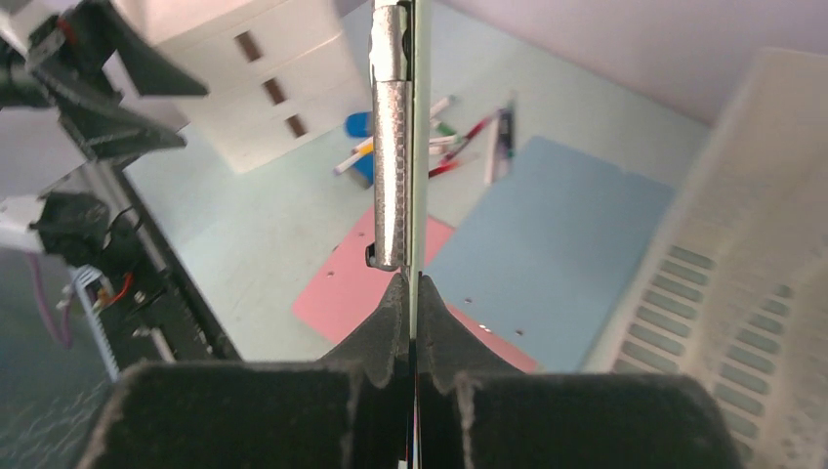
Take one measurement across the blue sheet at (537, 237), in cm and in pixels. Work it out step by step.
Physical span ≈ 21.8 cm
Opposite edges: (478, 204), (624, 288)
Apparent span = √((624 − 478)² + (288 − 204)²) = 168 px
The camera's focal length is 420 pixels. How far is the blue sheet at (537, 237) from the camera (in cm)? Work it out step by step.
Depth = focal length × physical span / apparent span = 420 × 21.8 / 168 = 54.5 cm
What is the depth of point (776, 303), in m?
0.470
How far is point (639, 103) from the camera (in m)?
0.654
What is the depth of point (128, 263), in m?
0.646
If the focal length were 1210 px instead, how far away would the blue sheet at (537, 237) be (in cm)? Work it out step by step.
Depth = focal length × physical span / apparent span = 1210 × 21.8 / 168 = 157.0 cm
